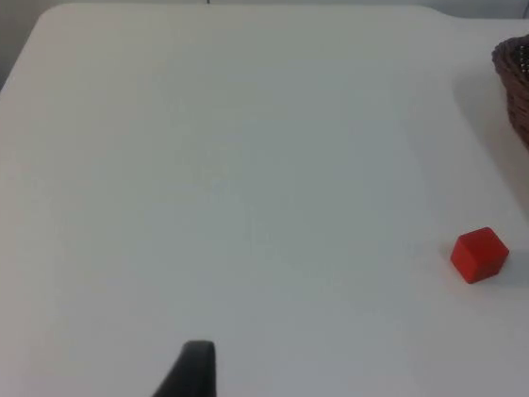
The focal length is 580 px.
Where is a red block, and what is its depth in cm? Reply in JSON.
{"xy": [479, 253], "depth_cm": 44.9}
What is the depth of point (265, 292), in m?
0.464
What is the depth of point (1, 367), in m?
0.427
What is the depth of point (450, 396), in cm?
40.6
